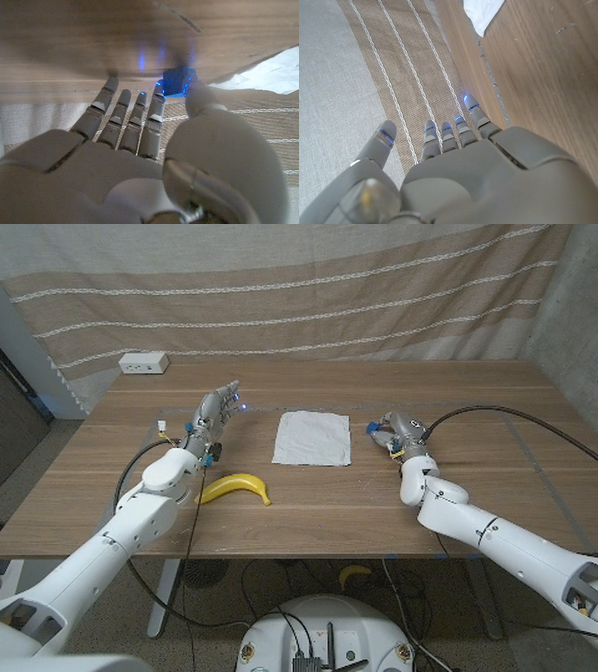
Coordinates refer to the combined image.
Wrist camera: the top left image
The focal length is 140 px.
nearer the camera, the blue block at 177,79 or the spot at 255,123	The blue block at 177,79.
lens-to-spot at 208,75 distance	18.2 centimeters.
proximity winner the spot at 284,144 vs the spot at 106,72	The spot at 106,72.
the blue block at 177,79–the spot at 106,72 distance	7.5 centimeters.
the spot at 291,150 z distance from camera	54.6 centimeters.
